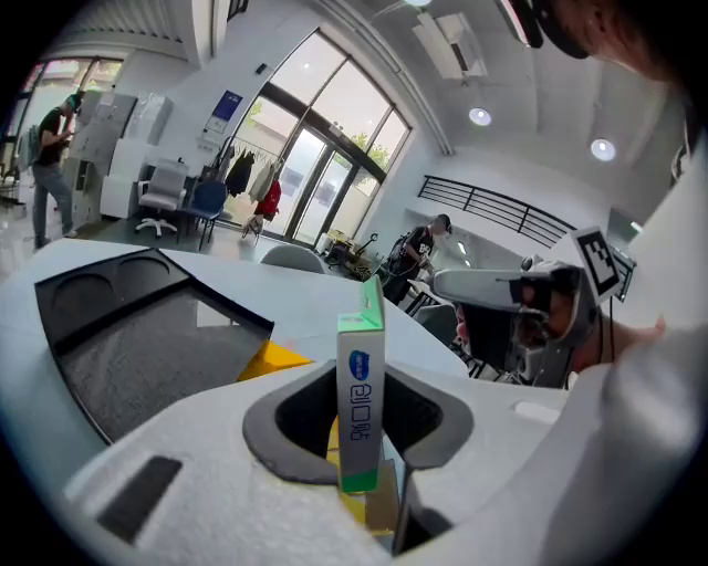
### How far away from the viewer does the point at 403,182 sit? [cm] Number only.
450.5

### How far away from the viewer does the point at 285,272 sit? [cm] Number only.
58.0

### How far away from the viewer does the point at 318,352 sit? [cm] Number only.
32.6

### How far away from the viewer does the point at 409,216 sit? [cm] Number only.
537.0

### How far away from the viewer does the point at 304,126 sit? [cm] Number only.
256.7

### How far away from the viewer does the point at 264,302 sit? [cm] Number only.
38.0

